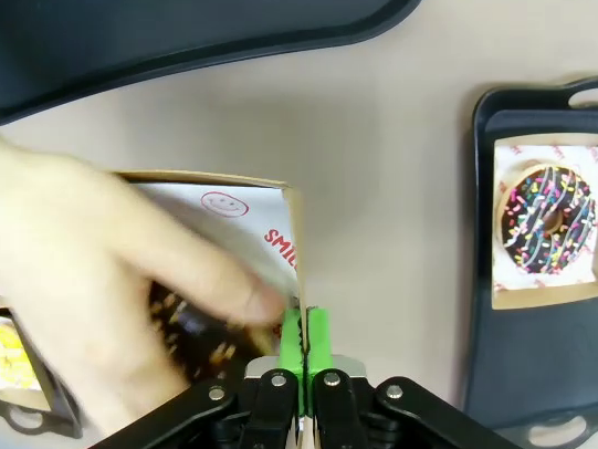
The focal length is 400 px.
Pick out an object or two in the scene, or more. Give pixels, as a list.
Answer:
- dark chocolate donut (193, 321)

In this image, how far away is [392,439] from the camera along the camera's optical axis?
94 mm

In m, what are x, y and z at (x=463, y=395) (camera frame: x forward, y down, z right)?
(0.367, 0.177, 0.171)

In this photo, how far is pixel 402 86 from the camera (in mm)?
306

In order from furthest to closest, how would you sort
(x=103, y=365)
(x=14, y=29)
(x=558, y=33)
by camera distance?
(x=14, y=29), (x=558, y=33), (x=103, y=365)

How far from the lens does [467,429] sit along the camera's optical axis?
0.080m

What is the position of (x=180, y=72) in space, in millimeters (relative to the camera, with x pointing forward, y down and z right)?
(324, -133, -104)

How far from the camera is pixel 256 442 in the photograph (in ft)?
0.261

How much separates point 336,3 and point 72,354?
11.86 inches

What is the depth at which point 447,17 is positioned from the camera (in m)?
0.284

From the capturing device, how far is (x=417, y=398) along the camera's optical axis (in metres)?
0.095

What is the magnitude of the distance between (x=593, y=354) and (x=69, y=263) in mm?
481

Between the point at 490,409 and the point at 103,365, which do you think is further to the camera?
the point at 490,409

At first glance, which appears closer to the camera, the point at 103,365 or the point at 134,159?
the point at 103,365

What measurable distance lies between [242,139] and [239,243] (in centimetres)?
20.0

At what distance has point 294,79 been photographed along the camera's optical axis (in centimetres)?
31.5

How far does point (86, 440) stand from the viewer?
1.577 ft

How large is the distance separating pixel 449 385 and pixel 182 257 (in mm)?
343
